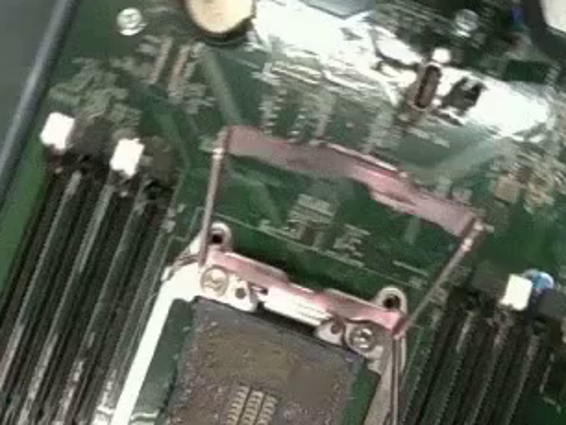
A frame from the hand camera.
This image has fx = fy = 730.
distance from camera to pixel column 237, row 89 (inches): 9
depth at pixel column 202, row 250 (inches): 9
pixel column 119, row 97 observed depth (inches): 9
estimated depth of pixel column 189, row 302 (inches): 9
pixel column 224, row 403 camera depth (inches): 8
estimated depth of pixel column 528, row 163 (inches): 9
Euclidean pixel column 528, row 163–pixel column 202, row 250 (inches): 4
